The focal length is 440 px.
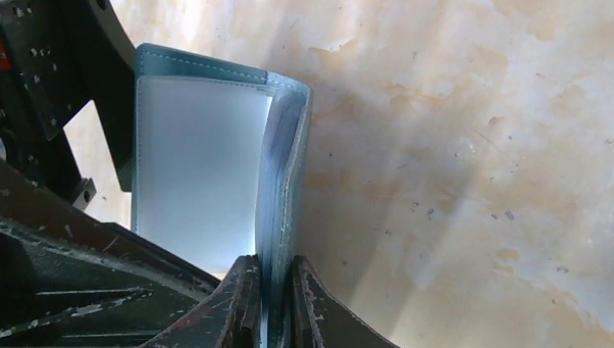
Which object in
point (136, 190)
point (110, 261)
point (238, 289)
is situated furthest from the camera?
point (136, 190)

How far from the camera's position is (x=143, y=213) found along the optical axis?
19.3 centimetres

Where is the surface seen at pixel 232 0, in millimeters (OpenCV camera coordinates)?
(-44, -100, 261)

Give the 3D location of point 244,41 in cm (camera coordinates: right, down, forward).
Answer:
(-3.5, -7.4, 25.1)

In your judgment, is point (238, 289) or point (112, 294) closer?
point (238, 289)

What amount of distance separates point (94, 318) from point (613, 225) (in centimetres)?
16.1

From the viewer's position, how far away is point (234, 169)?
0.598ft

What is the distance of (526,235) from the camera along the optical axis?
0.465 feet

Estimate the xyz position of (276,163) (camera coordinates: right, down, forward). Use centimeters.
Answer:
(-1.0, -0.3, 13.9)

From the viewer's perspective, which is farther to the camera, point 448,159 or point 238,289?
point 448,159

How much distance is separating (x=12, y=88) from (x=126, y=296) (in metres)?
0.088

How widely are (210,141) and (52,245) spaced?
0.078m

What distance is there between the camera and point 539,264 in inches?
5.46

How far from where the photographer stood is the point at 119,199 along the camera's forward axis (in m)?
0.353

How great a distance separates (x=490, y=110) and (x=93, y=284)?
0.142m

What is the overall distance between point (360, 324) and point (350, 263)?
0.102 m

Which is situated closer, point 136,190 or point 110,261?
point 110,261

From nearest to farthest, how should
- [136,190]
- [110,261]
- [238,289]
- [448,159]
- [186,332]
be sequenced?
[186,332]
[238,289]
[110,261]
[448,159]
[136,190]

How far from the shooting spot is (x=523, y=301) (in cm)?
14.0

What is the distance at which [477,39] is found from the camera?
0.158 meters

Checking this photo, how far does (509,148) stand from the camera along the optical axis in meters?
0.148

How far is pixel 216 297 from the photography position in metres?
0.100

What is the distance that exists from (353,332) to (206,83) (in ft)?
0.409
